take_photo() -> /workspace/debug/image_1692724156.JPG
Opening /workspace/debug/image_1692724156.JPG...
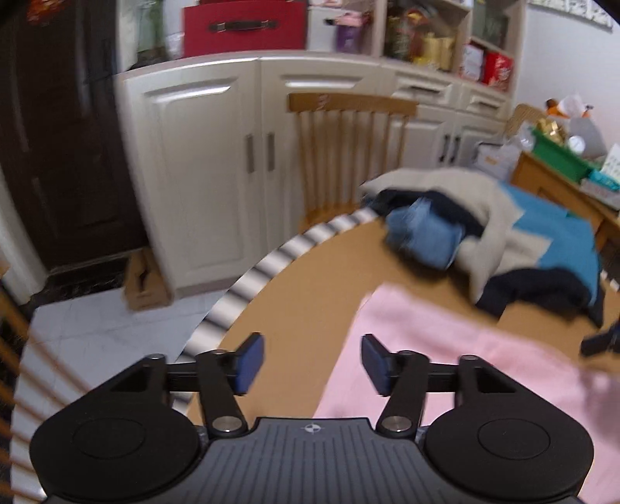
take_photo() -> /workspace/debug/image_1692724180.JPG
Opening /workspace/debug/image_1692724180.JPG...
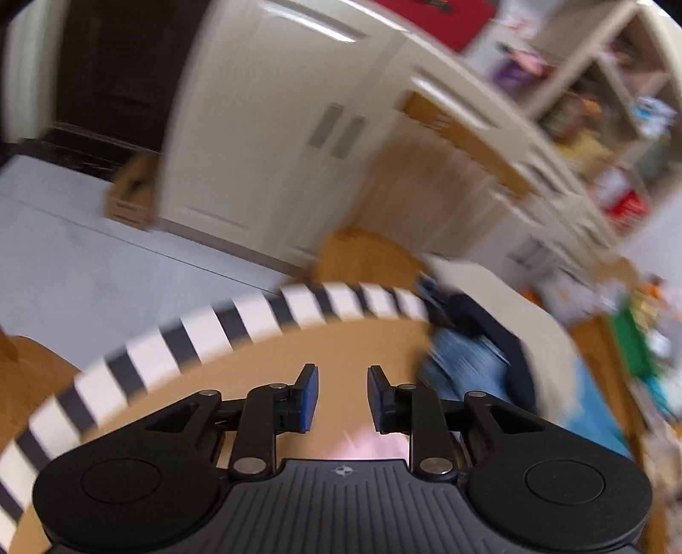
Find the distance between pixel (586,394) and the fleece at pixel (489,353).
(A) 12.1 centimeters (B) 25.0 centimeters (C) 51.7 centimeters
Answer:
B
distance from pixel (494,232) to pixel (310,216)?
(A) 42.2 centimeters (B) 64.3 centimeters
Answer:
B
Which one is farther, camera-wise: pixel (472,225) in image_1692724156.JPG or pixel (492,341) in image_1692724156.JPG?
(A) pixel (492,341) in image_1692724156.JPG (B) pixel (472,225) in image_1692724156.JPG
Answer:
B
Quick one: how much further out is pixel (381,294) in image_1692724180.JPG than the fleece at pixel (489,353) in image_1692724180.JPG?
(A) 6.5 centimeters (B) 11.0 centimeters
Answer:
A
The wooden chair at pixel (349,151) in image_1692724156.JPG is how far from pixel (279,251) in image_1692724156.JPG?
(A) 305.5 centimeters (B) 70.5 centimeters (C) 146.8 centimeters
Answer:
B
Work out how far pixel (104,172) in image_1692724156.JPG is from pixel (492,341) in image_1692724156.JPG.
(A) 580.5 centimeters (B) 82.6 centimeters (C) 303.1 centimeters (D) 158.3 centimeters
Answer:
D
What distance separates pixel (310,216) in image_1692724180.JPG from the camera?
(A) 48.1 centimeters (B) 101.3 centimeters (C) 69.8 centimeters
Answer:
B
